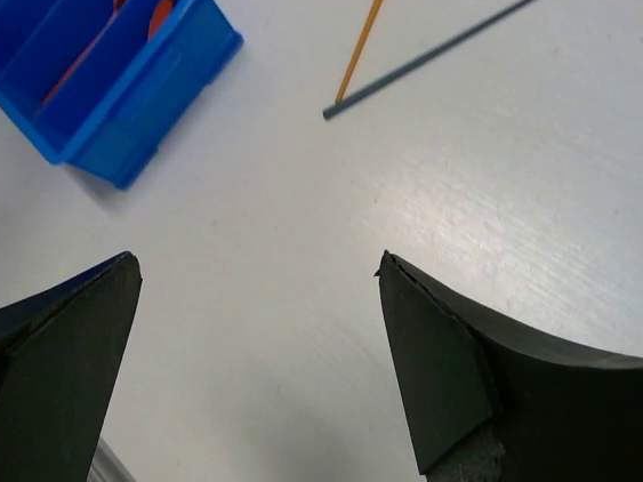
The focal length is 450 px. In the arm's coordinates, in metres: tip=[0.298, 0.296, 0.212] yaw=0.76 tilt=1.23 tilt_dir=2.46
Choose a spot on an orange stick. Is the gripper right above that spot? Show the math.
Orange stick: pixel (342, 88)
Going straight down, the gripper lands at: (365, 316)
Gap right in the image ≈ -0.008 m
Gap up in the image ≈ 0.188 m
Image right, in the arm's axes = (cos(yaw), sin(yaw)) = (cos(0.76), sin(0.76)) = (0.725, 0.689)
Image up, in the arm's axes = (-sin(yaw), cos(yaw)) = (-0.689, 0.725)
Move = gap right × image right + gap up × image up = -0.008 × (0.725, 0.689) + 0.188 × (-0.689, 0.725) = (-0.135, 0.131) m
Goal = tip + move = (0.298, 0.296) + (-0.135, 0.131) = (0.163, 0.427) m
Length of the move = √((-0.135)² + 0.131²) = 0.188 m
Lined up (within 0.02 m)? 0.188 ≥ 0.02, so no
